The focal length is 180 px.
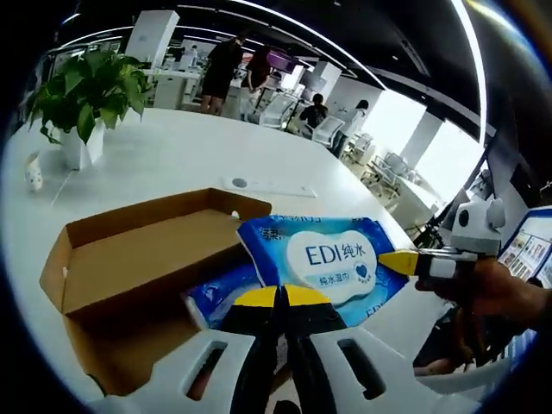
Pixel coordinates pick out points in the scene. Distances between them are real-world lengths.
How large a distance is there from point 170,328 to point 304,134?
3054 mm

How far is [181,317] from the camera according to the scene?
0.180m

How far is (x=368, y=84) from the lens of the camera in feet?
15.174

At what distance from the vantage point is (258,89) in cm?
237.4

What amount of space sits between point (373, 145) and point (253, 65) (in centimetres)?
361.4

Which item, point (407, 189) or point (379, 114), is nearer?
point (407, 189)

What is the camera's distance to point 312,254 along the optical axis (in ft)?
0.486

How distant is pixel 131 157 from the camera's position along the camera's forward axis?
0.353 metres

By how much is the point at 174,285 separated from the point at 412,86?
572.3 cm

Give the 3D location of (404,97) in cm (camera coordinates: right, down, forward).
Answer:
(366.7, -325.8, 382.1)

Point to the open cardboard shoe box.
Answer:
(129, 259)

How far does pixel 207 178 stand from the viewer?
0.423 meters

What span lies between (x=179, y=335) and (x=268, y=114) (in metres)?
2.719

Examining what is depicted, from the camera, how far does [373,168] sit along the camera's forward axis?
12.475 feet

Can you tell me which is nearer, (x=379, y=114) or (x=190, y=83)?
(x=190, y=83)

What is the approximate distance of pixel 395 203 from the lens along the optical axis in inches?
85.39

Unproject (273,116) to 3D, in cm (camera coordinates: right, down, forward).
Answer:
(-13.7, -135.8, 253.2)

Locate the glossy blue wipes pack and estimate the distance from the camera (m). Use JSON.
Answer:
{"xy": [332, 259], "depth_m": 0.154}
